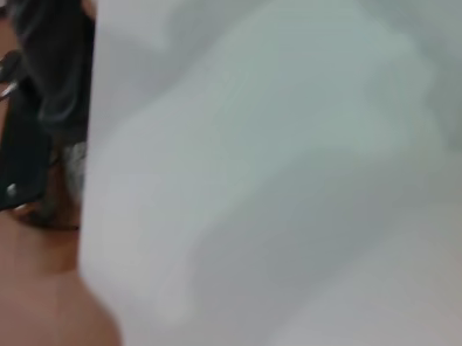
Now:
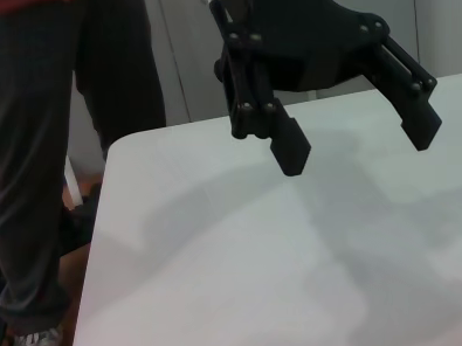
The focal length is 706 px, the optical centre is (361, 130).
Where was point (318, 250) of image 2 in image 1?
[331, 50]
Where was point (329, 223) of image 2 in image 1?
[341, 19]
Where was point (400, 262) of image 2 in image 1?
[422, 56]
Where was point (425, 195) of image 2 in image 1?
out of view
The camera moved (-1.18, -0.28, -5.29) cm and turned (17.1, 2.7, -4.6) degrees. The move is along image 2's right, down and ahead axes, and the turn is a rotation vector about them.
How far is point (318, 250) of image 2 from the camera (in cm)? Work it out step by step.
Match in image 1: (331, 50)
Lens distortion: small
Corrected for the turn = (331, 50) rotated by (-17.1, -2.7, 4.6) degrees = (295, 259)
Parallax in x = 295 - 318 = -23 px
Pixels from centre = 295 - 361 = -66 px
Depth = (focal length * move right - pixels from centre * move ahead) / parallax = (706 * (-1.18) - (-66) * (-5.29)) / (-23) = (-833.08 - 349.14) / (-23) = -1182.22 / (-23) = 51.4 cm
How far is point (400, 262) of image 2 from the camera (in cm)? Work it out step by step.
Match in image 1: (422, 56)
Lens distortion: small
Corrected for the turn = (422, 56) rotated by (-17.1, -2.7, 4.6) degrees = (386, 272)
Parallax in x = 386 - 400 = -14 px
Pixels from centre = 386 - 361 = 25 px
Depth = (focal length * move right - pixels from centre * move ahead) / parallax = (706 * (-1.18) - 25 * (-5.29)) / (-14) = (-833.08 - (-132.25)) / (-14) = -700.83 / (-14) = 50.1 cm
